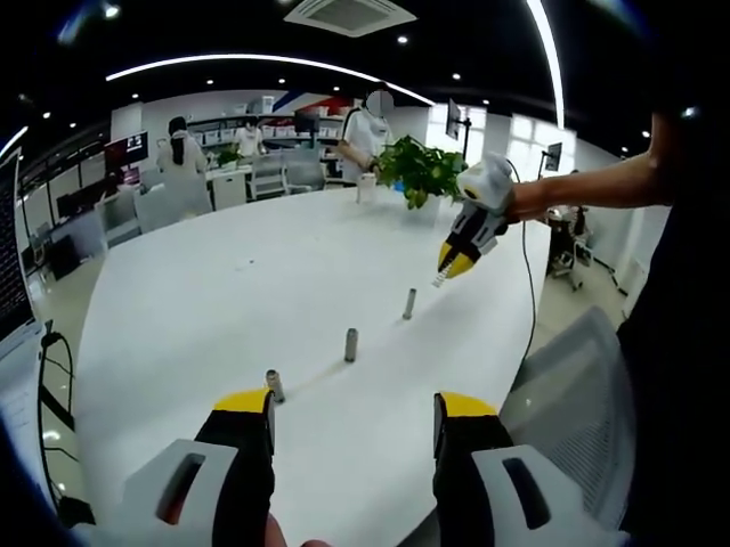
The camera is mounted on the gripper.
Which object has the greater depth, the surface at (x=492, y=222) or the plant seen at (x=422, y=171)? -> The plant seen at (x=422, y=171)
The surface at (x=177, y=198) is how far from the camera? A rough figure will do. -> Roughly 38 in
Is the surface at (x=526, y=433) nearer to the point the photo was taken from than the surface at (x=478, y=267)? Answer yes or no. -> Yes
